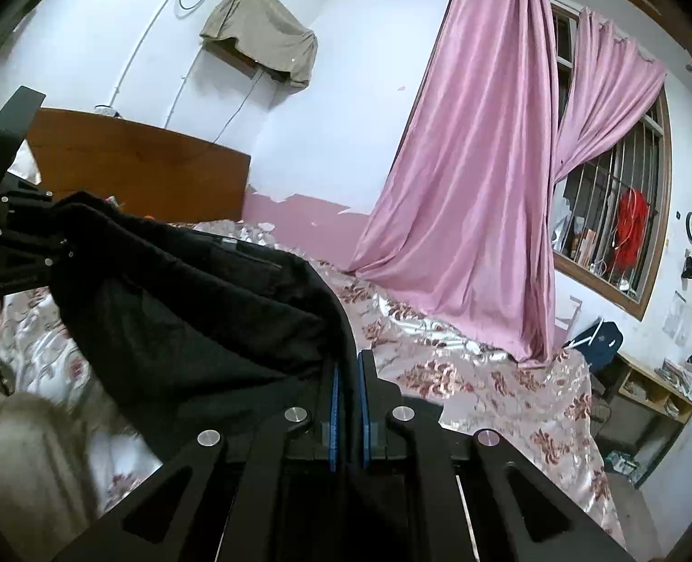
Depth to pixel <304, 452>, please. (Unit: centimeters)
Close to 6.2 cm.

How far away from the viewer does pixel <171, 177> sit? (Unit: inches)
Maybe 42.7 in.

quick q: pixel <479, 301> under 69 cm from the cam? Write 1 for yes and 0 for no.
0

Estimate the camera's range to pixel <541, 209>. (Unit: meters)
I'd estimate 1.013 m.

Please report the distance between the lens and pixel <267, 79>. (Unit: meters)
1.408 m.

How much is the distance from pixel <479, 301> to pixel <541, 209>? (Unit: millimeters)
approx 529 mm

